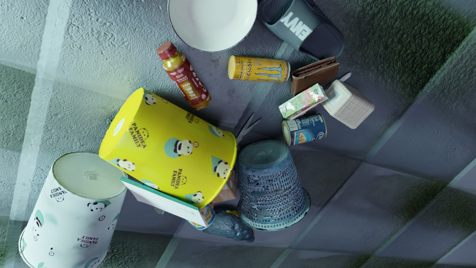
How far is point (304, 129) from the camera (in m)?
0.94
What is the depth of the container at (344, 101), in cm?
93.7
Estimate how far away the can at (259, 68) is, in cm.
83.6
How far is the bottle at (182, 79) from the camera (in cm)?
80.3
